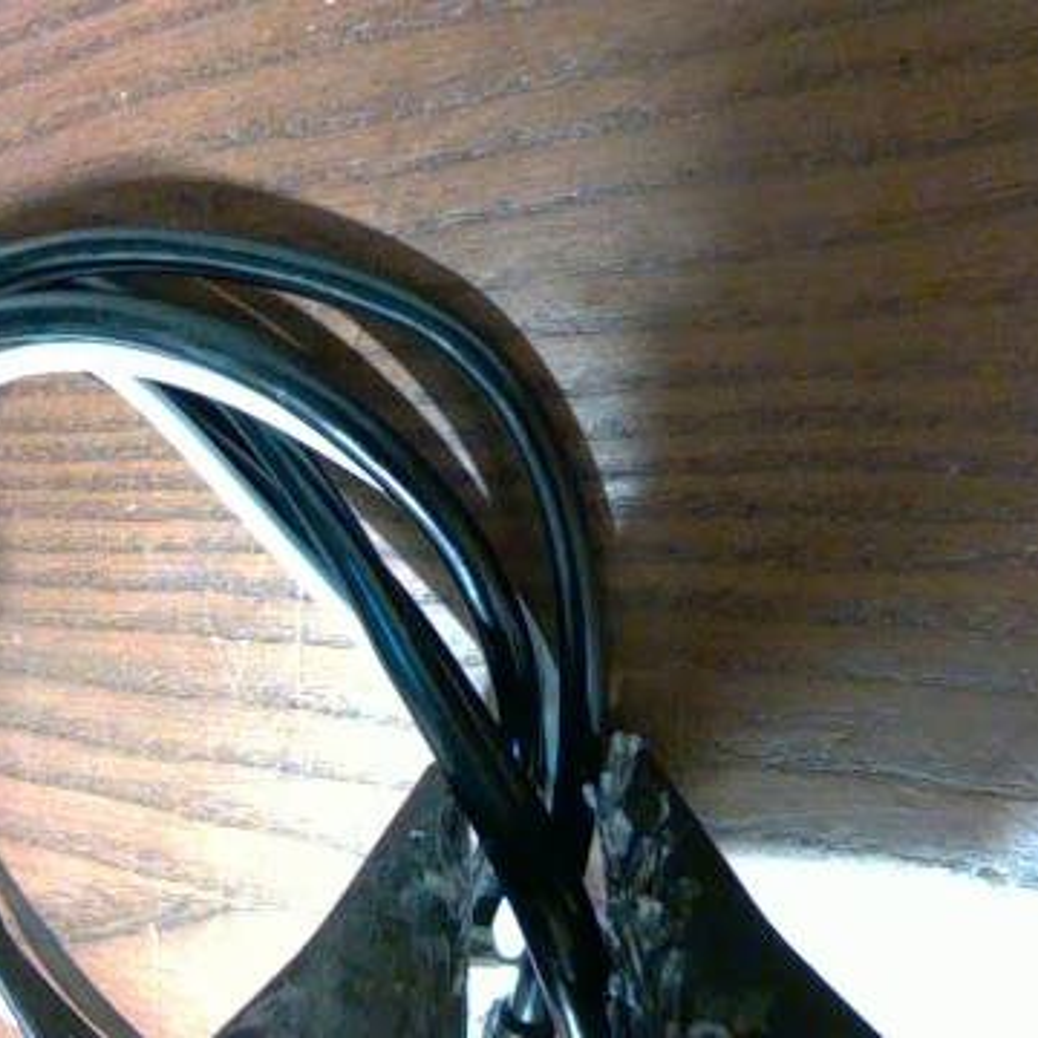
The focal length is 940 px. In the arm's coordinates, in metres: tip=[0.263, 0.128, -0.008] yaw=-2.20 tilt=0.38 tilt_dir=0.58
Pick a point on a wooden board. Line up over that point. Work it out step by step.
Wooden board: pixel (970, 275)
Where the gripper would land: (520, 858)
Error right in the picture: about 0.034 m
Error up in the picture: about 0.058 m
Picture right, in the arm's axes = (cos(yaw), sin(yaw)) = (cos(-2.20), sin(-2.20)) = (-0.589, -0.808)
Picture up, in the arm's axes = (-sin(yaw), cos(yaw)) = (0.808, -0.589)
Move = error right * picture right + error up * picture up = 0.034 * (-0.589, -0.808) + 0.058 * (0.808, -0.589) = (0.027, -0.062) m
New position = tip + move = (0.263, 0.128) + (0.027, -0.062) = (0.290, 0.066) m
Distance to move = sqrt(0.027^2 + (-0.062)^2) = 0.068 m
Lined up before the move (within 0.02 m)? 0.068 >= 0.02, so no
